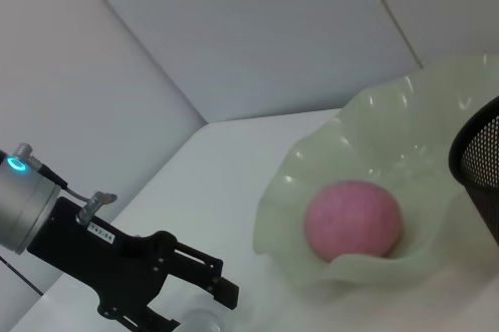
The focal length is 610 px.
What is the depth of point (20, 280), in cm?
86.1
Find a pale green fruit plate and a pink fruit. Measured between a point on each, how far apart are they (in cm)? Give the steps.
Pale green fruit plate: pixel (391, 137), depth: about 49.3 cm
Pink fruit: pixel (352, 218), depth: about 40.5 cm
Difference in the image plane: about 8.7 cm
Depth difference = 49.3 - 40.5 = 8.8 cm
Straight-line distance = sqrt(difference in the image plane^2 + depth difference^2) = sqrt(8.7^2 + 8.8^2) = 12.4 cm
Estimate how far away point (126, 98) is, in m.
0.867
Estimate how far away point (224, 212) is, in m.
0.658
